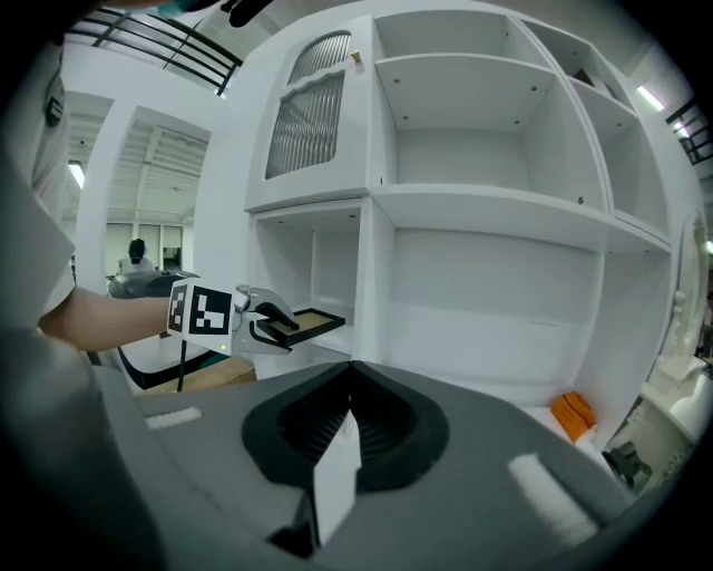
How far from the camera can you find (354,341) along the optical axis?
26.9 centimetres

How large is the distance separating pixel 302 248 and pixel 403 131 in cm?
48.6

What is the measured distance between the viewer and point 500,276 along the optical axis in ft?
1.170

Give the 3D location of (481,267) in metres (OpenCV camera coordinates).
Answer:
(0.330, -0.039, 0.375)

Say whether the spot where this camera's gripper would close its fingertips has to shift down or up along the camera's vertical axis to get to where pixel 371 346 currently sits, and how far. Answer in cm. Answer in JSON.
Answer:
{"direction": "down", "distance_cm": 7.5}

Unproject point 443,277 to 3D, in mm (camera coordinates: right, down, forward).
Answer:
(238, -13, 415)

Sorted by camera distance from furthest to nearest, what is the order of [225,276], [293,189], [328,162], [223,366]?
1. [225,276]
2. [223,366]
3. [293,189]
4. [328,162]

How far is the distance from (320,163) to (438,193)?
0.646 feet

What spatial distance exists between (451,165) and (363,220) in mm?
363

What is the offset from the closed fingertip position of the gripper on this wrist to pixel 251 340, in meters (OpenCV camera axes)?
(-0.147, 0.035, 0.117)

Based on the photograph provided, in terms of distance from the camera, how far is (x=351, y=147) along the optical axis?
0.733ft

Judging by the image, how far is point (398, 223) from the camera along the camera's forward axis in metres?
0.401

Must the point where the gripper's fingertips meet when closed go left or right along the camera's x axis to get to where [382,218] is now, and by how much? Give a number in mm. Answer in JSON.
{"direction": "right", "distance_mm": 61}

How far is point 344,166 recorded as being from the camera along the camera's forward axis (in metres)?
0.231

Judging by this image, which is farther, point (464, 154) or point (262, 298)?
point (464, 154)

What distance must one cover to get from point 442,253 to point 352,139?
1.110 ft

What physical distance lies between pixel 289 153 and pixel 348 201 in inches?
7.15

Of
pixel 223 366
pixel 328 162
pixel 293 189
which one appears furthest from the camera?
pixel 223 366

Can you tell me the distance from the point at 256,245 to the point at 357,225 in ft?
0.792

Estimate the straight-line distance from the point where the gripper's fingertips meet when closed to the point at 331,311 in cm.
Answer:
41.5

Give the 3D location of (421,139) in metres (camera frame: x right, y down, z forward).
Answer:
(0.199, -0.419, 0.391)

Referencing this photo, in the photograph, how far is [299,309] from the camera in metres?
0.472

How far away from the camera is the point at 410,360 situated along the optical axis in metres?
0.464

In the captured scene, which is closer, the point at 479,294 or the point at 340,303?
the point at 479,294

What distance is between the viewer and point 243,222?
0.719 meters

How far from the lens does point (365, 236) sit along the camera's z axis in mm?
248
